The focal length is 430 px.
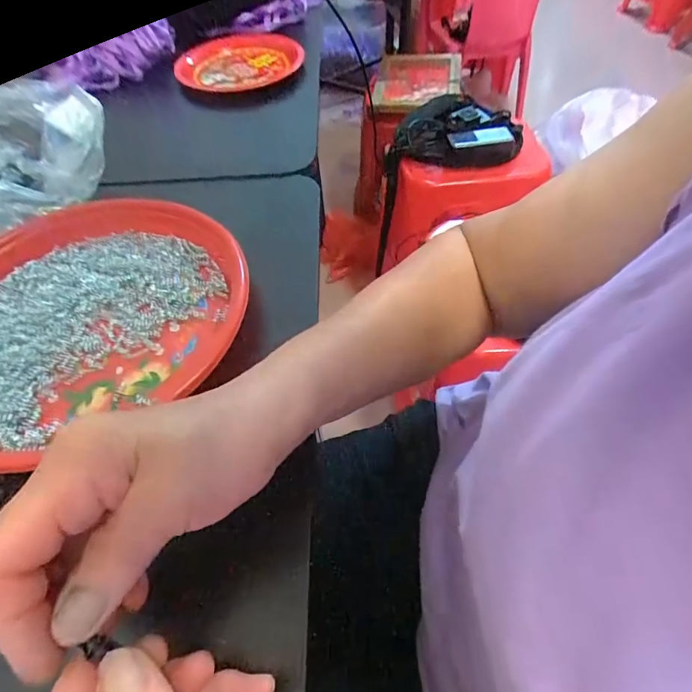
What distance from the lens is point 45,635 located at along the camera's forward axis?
0.15 m

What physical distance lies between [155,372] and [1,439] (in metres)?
0.10

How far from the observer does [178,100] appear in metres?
0.58

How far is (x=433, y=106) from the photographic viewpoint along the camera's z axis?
3.177ft

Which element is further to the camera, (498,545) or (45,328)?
(45,328)

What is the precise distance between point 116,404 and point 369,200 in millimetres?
924

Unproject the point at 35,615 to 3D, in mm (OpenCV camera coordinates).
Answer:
(-109, 94, 152)

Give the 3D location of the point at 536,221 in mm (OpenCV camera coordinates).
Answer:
(125, -82, 284)

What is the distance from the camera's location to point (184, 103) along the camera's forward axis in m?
0.58

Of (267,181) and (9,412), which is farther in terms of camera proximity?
(267,181)

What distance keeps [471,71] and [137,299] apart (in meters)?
2.11

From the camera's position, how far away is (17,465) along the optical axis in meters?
0.24

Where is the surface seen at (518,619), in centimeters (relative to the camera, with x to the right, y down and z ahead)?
(7.4, 11.7, 18.6)

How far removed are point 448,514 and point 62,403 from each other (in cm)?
26.4

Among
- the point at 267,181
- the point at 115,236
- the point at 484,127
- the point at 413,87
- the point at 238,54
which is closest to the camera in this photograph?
the point at 115,236

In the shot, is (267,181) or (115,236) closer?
(115,236)

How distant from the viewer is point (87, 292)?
1.093 ft

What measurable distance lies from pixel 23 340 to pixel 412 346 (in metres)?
0.27

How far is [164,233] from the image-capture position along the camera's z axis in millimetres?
377

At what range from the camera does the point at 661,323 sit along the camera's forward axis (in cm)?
16.0

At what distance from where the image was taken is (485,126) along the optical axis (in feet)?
2.98

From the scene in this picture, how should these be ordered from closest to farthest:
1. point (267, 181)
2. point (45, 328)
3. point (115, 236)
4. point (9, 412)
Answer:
point (9, 412), point (45, 328), point (115, 236), point (267, 181)

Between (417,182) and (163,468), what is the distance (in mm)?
850
